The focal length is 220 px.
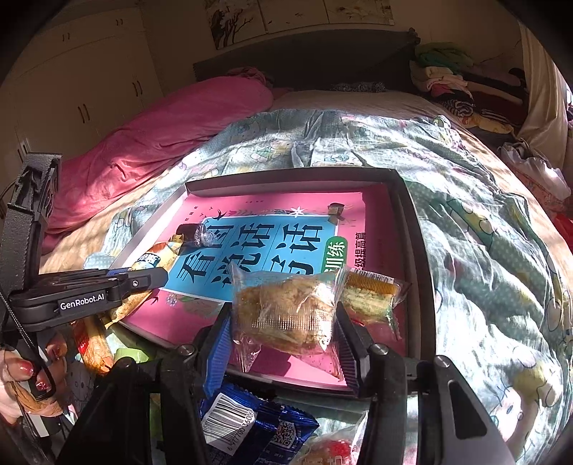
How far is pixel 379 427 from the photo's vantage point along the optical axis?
40mm

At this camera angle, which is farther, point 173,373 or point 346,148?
point 346,148

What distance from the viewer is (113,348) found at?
5.97 inches

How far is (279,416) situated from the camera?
84 mm

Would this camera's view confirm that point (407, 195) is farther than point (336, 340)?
Yes

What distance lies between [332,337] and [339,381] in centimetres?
3.8

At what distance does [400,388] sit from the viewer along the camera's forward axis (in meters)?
0.052

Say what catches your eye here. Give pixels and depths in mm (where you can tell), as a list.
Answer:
- blue barcode packet (251,426): 76 mm
- wrapped cake slice (372,293): 122 mm
- orange-red packet (93,343)
- pink duvet (161,136): 545 mm

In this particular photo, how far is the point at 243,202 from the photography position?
0.916 feet

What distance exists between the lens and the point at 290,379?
0.116 metres

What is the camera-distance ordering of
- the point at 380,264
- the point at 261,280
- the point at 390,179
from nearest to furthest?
the point at 261,280, the point at 380,264, the point at 390,179

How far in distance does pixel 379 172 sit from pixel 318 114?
0.349m

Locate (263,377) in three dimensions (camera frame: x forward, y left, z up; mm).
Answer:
(101, 11, -66)

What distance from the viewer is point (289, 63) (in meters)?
1.423

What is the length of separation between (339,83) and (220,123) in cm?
125.5

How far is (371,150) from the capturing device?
1.187ft

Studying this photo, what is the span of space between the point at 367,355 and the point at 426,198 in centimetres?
21.5

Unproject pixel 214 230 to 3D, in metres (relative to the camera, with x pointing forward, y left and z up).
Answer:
(0.251, 0.082, 0.024)
